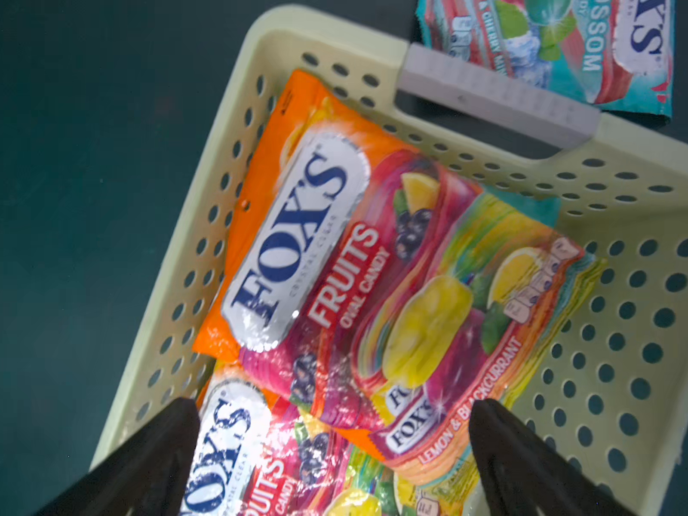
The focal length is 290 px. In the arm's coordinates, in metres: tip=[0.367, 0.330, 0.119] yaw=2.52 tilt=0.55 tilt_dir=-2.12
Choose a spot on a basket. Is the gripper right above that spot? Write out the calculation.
Basket: pixel (645, 190)
Going straight down, the gripper lands at: (333, 381)
Error right in the image: about 0.145 m
Error up in the image: about 0.083 m
Image right, in the arm's axes = (cos(yaw), sin(yaw)) = (cos(2.52), sin(2.52)) = (-0.813, 0.582)
Image up, in the arm's axes = (-sin(yaw), cos(yaw)) = (-0.582, -0.813)
Move = error right * image right + error up * image up = 0.145 * (-0.813, 0.582) + 0.083 * (-0.582, -0.813) = (-0.166, 0.017) m
Target = tip + move = (0.367, 0.330) + (-0.166, 0.017) = (0.201, 0.347) m
Length of the move = sqrt((-0.166)^2 + 0.017^2) = 0.167 m
Lined up (within 0.02 m)? 0.167 >= 0.02, so no
